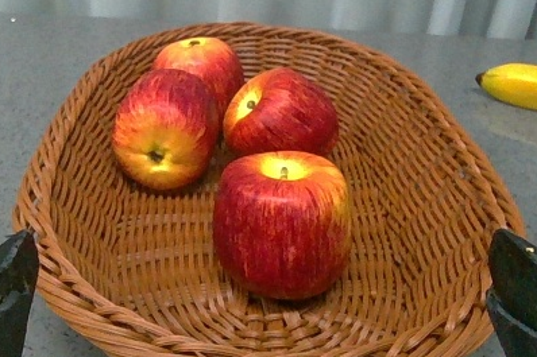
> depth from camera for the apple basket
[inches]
10.8
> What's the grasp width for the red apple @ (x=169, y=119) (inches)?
2.4
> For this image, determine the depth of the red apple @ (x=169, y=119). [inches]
12.1
